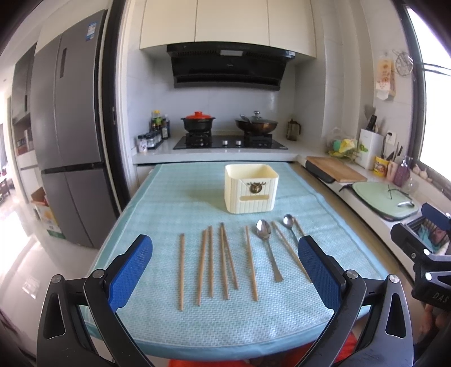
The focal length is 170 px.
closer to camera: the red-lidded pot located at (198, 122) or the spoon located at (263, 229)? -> the spoon
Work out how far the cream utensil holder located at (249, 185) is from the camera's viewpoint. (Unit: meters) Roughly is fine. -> 0.51 m
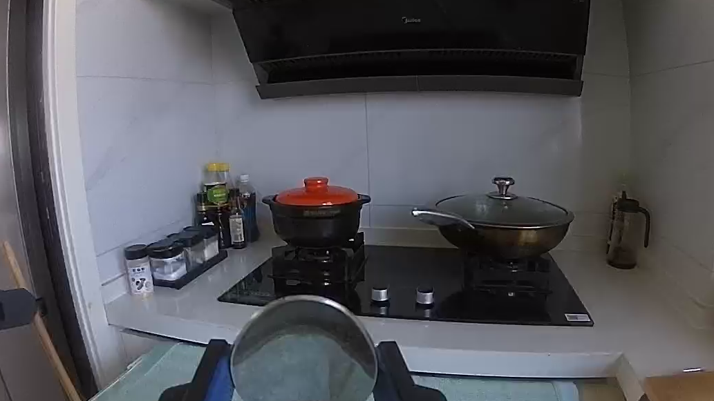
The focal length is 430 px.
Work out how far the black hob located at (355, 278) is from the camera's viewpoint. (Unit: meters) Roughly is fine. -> 0.94 m
